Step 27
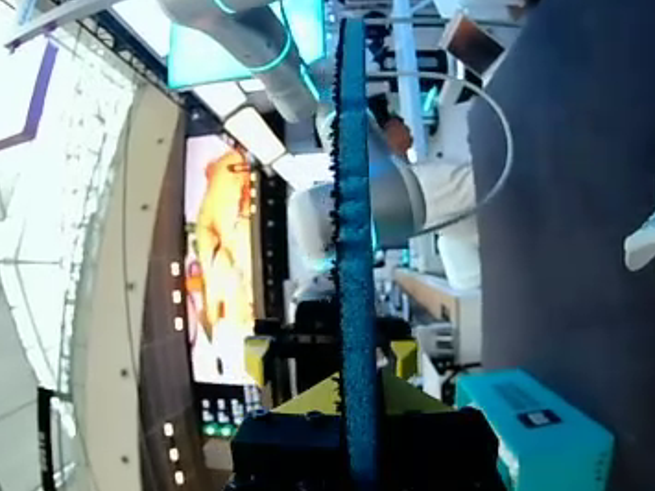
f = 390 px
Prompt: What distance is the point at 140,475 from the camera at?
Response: 16.0 ft

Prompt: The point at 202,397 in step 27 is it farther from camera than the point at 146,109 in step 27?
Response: yes

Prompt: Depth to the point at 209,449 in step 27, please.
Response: 21.8 ft

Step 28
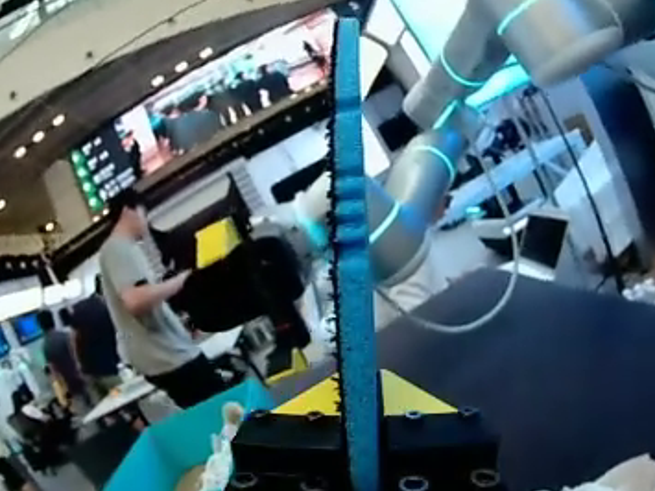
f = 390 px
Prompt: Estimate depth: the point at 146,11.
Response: 14.4 ft

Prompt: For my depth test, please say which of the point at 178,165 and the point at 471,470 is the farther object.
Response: the point at 178,165

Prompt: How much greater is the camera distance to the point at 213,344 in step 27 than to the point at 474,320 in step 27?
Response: 13.5 ft

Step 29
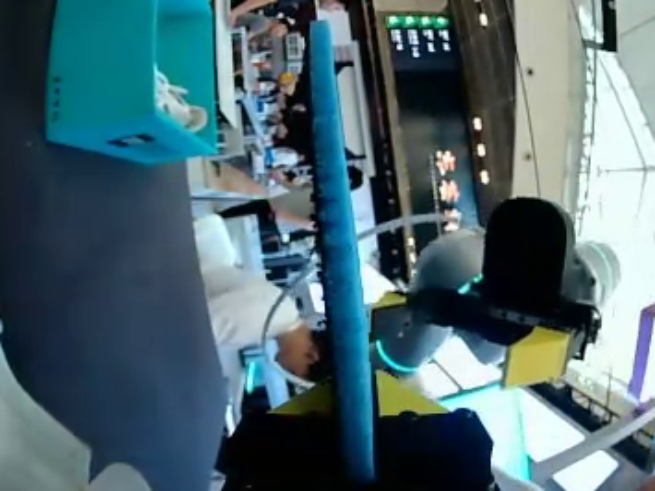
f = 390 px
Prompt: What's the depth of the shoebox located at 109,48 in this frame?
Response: 1.1 ft

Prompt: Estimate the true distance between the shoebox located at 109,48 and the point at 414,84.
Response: 23.3 ft

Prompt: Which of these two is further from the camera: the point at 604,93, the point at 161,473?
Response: the point at 604,93

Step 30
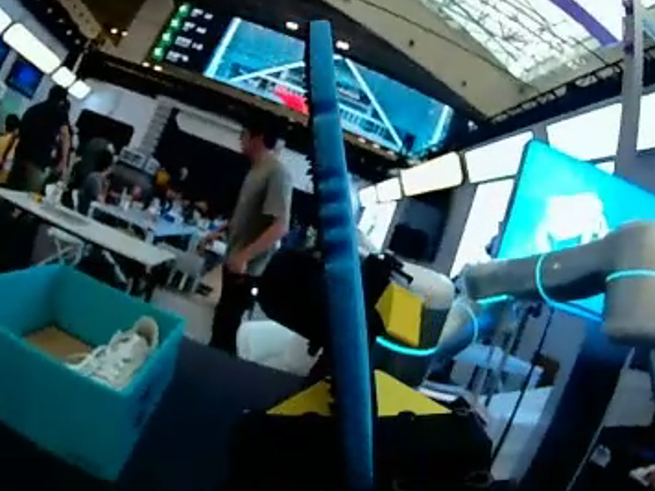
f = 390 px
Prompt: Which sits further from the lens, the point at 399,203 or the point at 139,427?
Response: the point at 399,203

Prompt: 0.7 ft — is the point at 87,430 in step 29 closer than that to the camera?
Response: no

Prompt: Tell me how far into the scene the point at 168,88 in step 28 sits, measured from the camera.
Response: 20.6 ft

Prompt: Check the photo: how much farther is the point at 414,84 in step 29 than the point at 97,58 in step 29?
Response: 20.6 ft

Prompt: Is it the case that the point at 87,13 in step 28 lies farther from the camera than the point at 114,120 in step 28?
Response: no

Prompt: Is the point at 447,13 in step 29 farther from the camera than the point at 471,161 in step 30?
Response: yes

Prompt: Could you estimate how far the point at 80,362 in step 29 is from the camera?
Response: 1.2 ft

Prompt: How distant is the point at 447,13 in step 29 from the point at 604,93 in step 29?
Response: 12.2 ft

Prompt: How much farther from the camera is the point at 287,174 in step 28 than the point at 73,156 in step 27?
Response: 8.8 ft

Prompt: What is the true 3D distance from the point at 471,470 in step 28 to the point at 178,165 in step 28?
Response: 24.3 ft

